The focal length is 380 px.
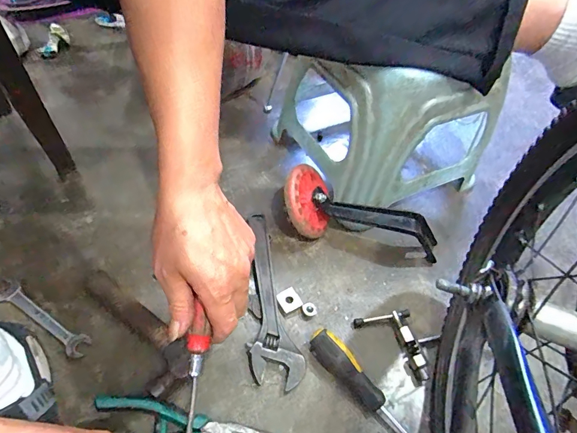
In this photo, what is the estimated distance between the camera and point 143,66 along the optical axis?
31.2cm

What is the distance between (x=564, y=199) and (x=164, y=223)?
35.7 centimetres

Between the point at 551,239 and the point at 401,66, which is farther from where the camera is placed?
the point at 401,66

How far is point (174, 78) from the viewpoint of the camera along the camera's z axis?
1.000 feet

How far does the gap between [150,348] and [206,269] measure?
0.584ft

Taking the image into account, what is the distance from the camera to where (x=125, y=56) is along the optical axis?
32.09 inches

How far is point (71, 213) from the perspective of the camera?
1.748 feet

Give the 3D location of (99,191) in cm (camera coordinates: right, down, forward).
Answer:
(-29.1, -3.8, 57.2)

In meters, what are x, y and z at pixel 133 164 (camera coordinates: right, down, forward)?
(-0.253, -0.084, 0.613)

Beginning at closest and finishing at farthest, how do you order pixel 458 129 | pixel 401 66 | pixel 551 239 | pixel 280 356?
pixel 551 239 → pixel 280 356 → pixel 401 66 → pixel 458 129

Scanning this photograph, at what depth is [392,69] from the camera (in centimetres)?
46.6

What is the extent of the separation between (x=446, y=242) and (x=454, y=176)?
107 mm

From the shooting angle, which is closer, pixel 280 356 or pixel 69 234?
pixel 280 356

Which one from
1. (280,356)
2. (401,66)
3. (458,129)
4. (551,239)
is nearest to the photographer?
(551,239)

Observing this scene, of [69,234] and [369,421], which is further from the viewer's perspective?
[69,234]

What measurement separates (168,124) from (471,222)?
1.660 ft

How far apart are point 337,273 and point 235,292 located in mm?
234

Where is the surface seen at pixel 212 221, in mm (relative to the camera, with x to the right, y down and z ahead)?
(-64, 5, 314)

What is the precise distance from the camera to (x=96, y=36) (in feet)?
3.14

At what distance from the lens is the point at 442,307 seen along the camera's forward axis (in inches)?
19.90

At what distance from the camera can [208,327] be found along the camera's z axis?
33.1cm

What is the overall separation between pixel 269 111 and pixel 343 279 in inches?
15.26

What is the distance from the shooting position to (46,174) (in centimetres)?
65.8
